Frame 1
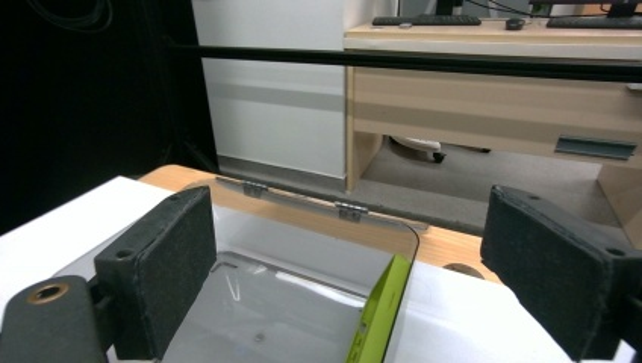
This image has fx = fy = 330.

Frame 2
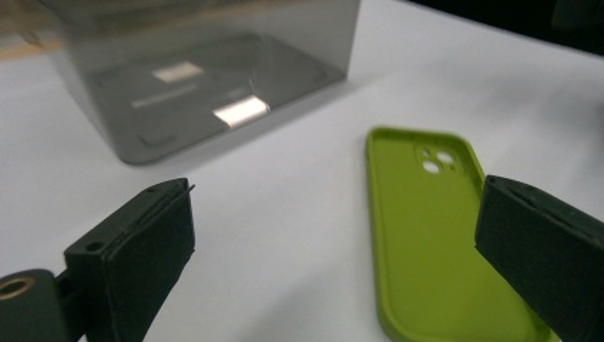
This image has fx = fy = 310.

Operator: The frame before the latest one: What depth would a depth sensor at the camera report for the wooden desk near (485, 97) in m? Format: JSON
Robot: {"value_m": 1.18}
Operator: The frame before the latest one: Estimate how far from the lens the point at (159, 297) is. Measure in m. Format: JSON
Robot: {"value_m": 0.07}
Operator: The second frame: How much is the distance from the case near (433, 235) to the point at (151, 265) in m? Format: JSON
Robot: {"value_m": 0.15}
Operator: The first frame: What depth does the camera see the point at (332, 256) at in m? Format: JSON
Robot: {"value_m": 0.38}
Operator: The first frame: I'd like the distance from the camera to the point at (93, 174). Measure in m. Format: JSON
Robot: {"value_m": 1.30}
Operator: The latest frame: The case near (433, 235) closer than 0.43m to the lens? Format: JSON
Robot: {"value": true}
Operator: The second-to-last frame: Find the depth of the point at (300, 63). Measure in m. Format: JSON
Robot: {"value_m": 1.06}
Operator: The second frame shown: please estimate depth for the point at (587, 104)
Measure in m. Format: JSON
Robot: {"value_m": 0.30}
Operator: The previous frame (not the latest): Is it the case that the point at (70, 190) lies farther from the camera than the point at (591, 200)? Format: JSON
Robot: {"value": false}
